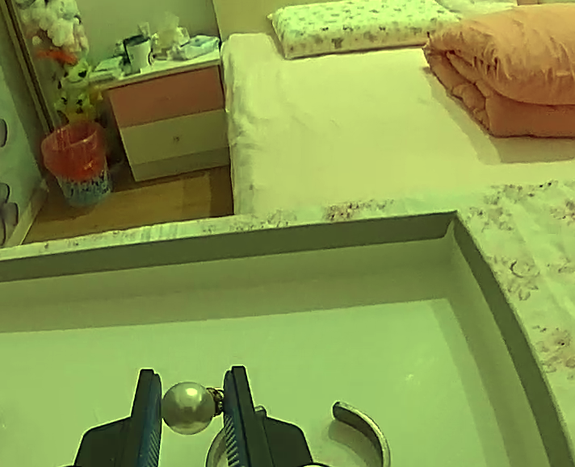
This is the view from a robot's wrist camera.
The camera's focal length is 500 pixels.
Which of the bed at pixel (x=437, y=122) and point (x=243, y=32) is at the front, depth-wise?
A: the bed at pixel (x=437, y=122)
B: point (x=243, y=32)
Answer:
A: the bed at pixel (x=437, y=122)
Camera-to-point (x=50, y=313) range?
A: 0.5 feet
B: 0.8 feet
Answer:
B: 0.8 feet
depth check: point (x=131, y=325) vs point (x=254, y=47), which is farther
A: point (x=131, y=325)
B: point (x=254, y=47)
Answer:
B: point (x=254, y=47)
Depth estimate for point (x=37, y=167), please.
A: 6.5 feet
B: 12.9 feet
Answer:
A: 6.5 feet
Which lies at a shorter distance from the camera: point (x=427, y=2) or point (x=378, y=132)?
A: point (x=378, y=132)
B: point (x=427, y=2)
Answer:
A: point (x=378, y=132)
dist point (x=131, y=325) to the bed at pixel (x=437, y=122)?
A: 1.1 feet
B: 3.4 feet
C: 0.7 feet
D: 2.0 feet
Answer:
B: 3.4 feet
